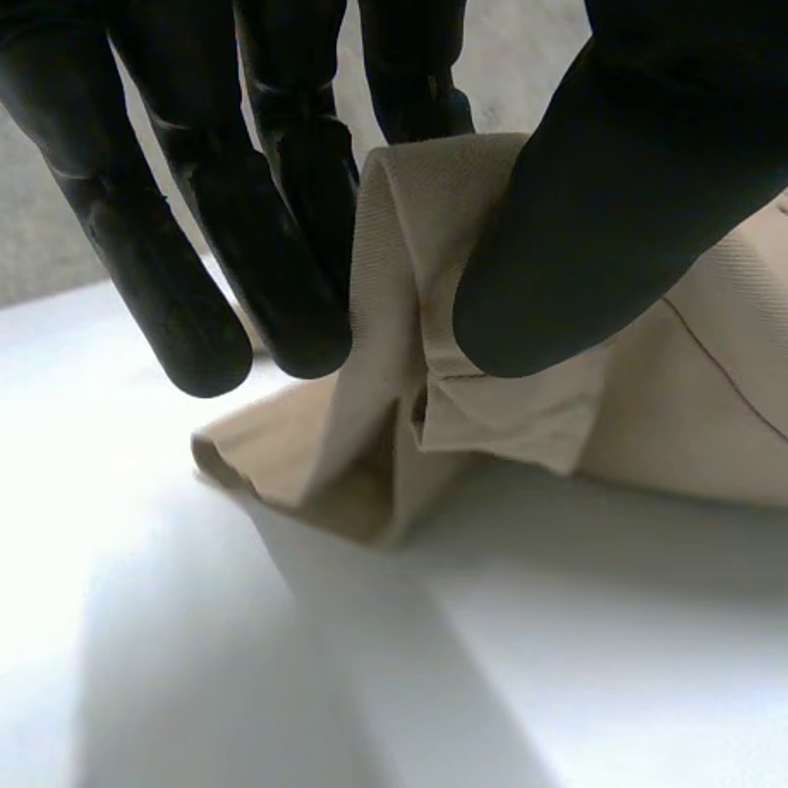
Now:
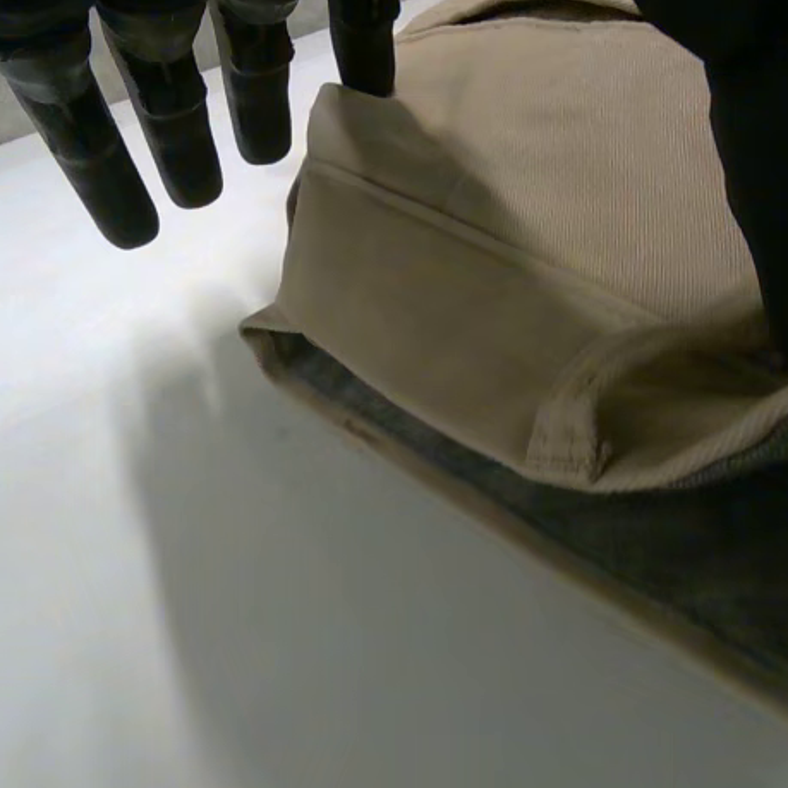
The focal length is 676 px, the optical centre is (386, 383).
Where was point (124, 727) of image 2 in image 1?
out of view
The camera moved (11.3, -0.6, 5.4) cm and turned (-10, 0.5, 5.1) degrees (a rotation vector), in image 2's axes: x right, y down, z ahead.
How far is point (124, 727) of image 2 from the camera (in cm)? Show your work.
Same point in image 1: out of view, so can't triangulate
Depth ~ 20.5 cm
